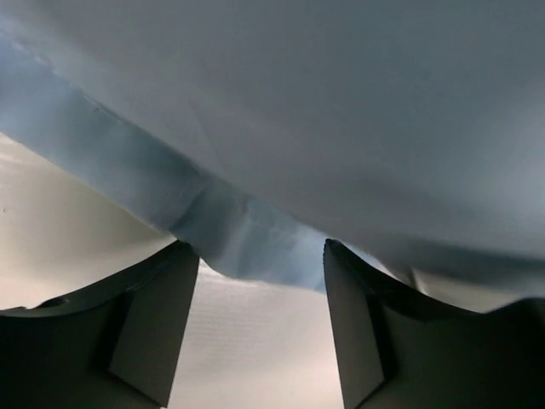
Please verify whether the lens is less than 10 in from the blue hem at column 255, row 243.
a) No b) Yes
b
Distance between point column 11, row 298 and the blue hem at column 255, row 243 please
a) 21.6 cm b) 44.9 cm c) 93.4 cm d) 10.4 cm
d
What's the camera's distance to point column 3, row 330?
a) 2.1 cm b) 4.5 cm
b
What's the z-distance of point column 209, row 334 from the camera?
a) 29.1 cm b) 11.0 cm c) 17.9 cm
c
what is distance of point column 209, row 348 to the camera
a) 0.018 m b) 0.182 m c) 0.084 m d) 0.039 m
b
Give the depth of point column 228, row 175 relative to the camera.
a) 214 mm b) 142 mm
b
